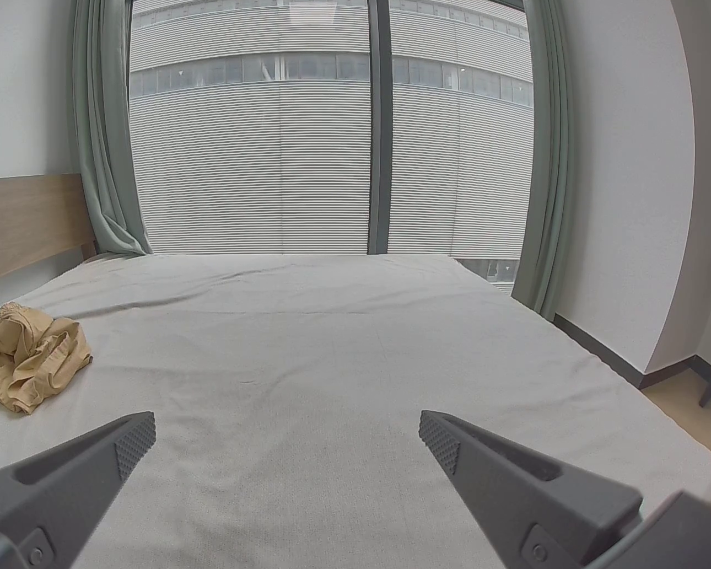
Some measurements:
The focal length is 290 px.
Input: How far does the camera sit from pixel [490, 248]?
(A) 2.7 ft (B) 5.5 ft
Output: (B)
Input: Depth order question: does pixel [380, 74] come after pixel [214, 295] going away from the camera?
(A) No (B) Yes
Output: (B)
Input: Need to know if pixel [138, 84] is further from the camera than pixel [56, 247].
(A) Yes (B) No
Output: (A)
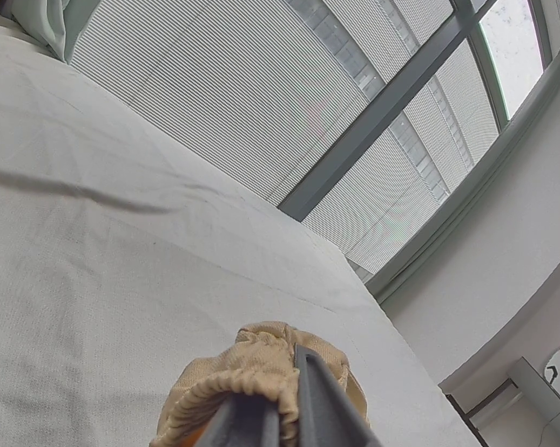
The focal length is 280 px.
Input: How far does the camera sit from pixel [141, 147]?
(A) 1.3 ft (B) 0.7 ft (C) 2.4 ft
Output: (C)
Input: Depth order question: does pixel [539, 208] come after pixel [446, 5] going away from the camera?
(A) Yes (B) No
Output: (A)
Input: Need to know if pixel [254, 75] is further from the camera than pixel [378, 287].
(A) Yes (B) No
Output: (B)
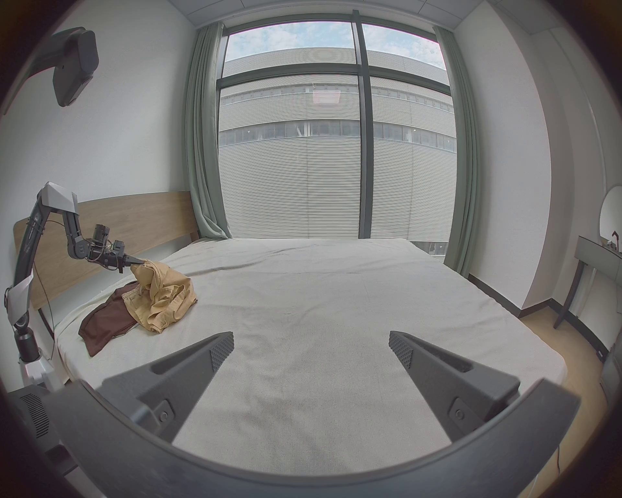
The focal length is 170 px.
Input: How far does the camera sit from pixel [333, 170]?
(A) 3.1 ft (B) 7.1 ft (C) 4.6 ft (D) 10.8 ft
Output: (C)
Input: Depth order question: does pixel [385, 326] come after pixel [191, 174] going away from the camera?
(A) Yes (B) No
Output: (B)
